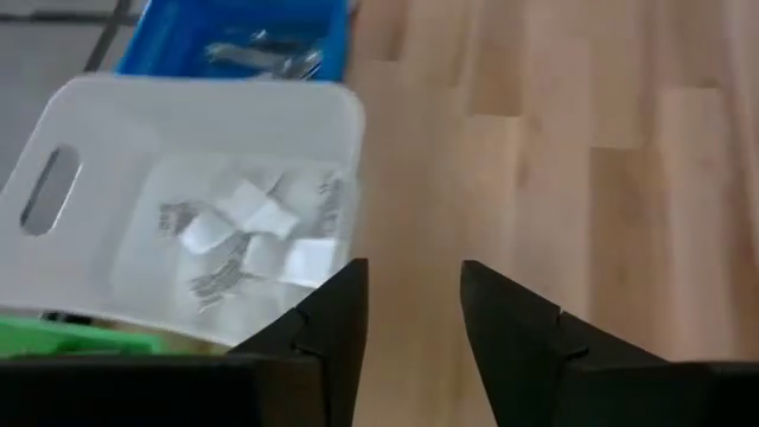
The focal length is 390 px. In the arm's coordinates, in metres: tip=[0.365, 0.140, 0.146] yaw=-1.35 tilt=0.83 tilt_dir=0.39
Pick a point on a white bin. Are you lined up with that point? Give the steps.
White bin: pixel (71, 131)
Spot straight below the gripper: (440, 349)
Gap right in the picture ≈ -0.215 m
Gap up in the picture ≈ 0.121 m
Picture right, in the arm's axes = (cos(yaw), sin(yaw)) = (cos(-1.35), sin(-1.35)) = (0.219, -0.976)
Picture up, in the arm's axes = (-sin(yaw), cos(yaw)) = (0.976, 0.219)
Move = gap right × picture right + gap up × picture up = -0.215 × (0.219, -0.976) + 0.121 × (0.976, 0.219) = (0.071, 0.236) m
Goal = tip + move = (0.365, 0.140) + (0.071, 0.236) = (0.436, 0.376) m
Length of the move = √(0.071² + 0.236²) = 0.246 m
Lined up (within 0.02 m)? 0.246 ≥ 0.02, so no
